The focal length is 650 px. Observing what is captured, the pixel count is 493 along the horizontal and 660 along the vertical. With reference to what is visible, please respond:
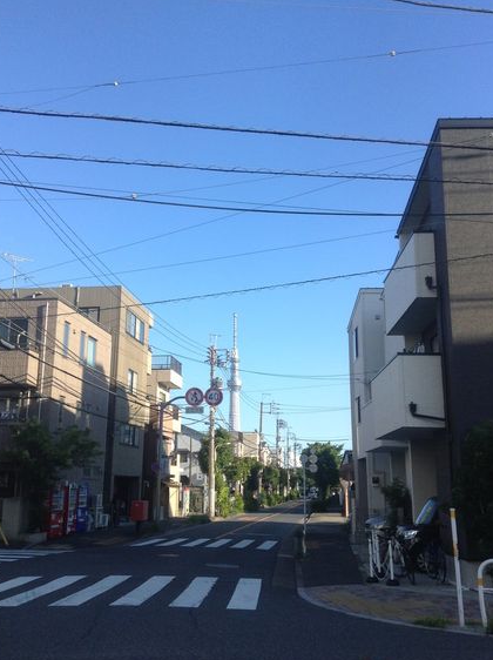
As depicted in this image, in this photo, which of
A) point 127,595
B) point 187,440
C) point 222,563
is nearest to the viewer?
point 127,595

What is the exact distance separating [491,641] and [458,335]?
706cm

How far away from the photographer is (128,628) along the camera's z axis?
27.3 feet

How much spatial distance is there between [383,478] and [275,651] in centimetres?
1863

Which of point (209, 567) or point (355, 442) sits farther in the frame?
point (355, 442)

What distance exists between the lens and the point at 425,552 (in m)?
14.2

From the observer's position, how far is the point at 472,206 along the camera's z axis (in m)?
14.2

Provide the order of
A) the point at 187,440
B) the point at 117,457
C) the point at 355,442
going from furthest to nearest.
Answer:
the point at 187,440
the point at 117,457
the point at 355,442

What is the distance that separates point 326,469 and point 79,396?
4565 centimetres

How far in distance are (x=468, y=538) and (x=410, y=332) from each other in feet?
24.9

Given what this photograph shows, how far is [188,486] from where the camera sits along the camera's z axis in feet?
182

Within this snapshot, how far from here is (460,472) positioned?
12.6 metres

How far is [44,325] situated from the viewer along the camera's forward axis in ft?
92.3

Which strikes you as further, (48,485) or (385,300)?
(48,485)

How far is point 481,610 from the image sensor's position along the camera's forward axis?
882 centimetres

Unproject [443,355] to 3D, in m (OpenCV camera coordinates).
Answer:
(4.40, 0.57, 14.64)

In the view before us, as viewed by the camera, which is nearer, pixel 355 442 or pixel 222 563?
pixel 222 563

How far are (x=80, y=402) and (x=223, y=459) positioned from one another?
2085cm

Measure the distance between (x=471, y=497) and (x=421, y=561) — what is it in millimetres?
2682

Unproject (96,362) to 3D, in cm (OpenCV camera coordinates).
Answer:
(-773, 167, 3362)

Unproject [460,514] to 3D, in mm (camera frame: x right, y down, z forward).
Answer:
(4148, 3583, 12651)

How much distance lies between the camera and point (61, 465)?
982 inches

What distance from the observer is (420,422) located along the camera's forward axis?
14557 mm
